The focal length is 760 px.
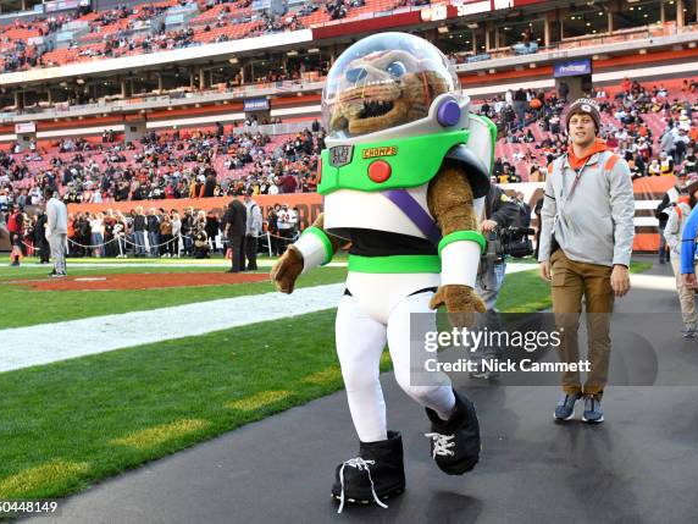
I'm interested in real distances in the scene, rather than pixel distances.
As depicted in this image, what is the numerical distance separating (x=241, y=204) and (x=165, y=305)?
5.27 m

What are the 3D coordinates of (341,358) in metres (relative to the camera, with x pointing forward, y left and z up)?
(3.31, 0.03, -0.42)

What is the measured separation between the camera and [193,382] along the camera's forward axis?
18.1 feet

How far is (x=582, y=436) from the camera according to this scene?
419cm

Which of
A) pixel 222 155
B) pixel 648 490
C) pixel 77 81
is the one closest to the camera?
pixel 648 490

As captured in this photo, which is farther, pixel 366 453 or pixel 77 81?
pixel 77 81

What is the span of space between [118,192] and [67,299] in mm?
23979

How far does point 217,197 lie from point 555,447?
77.1 feet

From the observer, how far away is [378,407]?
332 centimetres

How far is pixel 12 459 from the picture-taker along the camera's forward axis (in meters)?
3.77

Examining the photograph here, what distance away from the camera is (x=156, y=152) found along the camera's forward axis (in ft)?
156

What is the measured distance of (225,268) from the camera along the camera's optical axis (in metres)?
17.8

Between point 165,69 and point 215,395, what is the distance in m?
55.2

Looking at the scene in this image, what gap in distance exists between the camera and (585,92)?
4051 centimetres

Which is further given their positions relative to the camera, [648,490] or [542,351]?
[542,351]

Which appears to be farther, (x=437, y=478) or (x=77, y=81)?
(x=77, y=81)

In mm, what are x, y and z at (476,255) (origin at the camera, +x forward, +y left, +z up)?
(3069, -514, 25)

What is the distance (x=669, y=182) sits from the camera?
18657mm

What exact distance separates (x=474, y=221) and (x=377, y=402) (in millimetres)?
887

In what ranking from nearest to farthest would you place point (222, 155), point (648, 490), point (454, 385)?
point (648, 490)
point (454, 385)
point (222, 155)

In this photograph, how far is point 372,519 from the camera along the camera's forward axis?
3.06 meters

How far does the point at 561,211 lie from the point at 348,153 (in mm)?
1839

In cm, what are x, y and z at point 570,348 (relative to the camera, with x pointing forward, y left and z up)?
(456, -133, -52)
